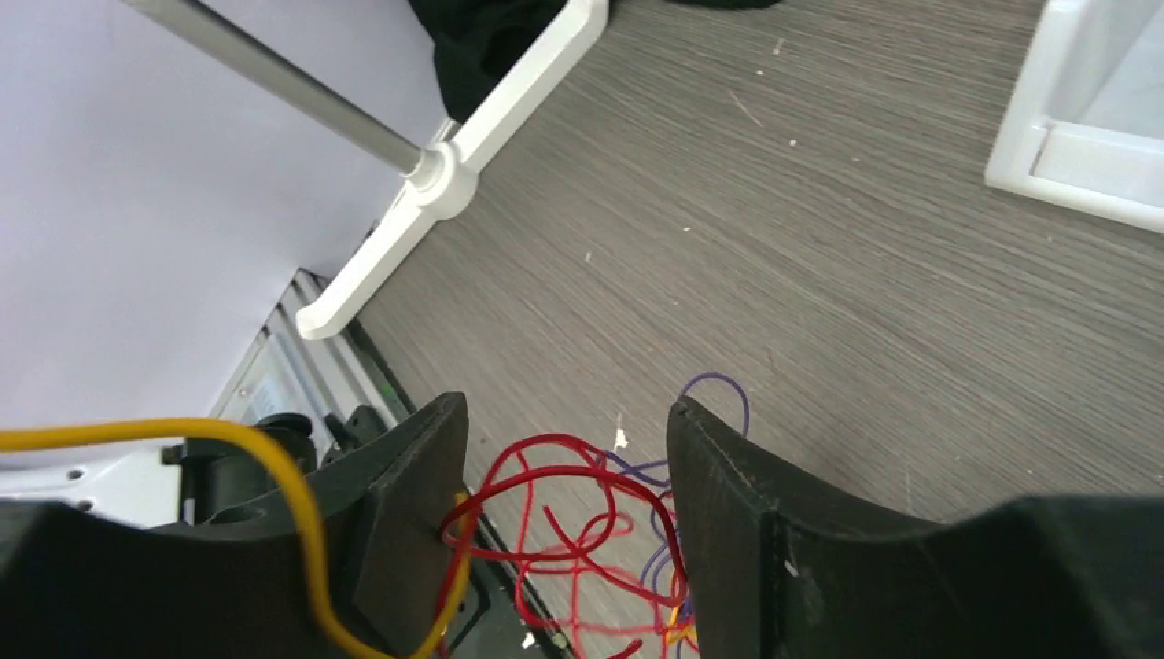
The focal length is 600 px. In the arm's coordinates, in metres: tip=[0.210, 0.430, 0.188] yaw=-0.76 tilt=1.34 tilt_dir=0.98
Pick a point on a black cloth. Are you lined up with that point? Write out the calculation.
Black cloth: at (482, 30)
Spot straight below the gripper: (778, 493)
Offset right in the picture ≈ -0.163 m
Offset up in the picture ≈ 0.360 m
Picture right, in the arm's axes = (cos(yaw), sin(yaw)) = (cos(-0.76), sin(-0.76)) = (0.725, -0.689)
Picture up, in the arm's axes = (-sin(yaw), cos(yaw)) = (0.689, 0.725)
Move = offset right * picture right + offset up * picture up = -0.163 * (0.725, -0.689) + 0.360 * (0.689, 0.725) = (0.130, 0.373) m
Target = tip + move = (0.210, 0.430) + (0.130, 0.373) = (0.340, 0.803) m
Distance to move = sqrt(0.130^2 + 0.373^2) = 0.395 m
Lined up (within 0.02 m)? 0.395 >= 0.02, so no
